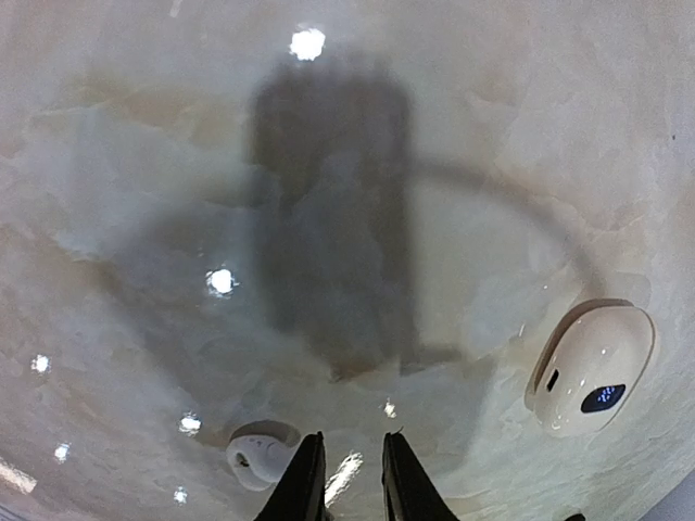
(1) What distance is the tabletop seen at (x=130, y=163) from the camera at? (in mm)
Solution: 79mm or so.
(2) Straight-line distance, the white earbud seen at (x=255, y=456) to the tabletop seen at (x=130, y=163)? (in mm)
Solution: Around 102mm.
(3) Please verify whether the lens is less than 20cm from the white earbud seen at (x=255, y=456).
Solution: yes
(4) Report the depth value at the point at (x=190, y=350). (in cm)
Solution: The camera is 10.3cm from the point at (x=190, y=350).
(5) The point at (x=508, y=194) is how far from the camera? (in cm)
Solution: Close to 9.1cm.
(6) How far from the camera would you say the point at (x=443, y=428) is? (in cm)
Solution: About 12.7cm from the camera.
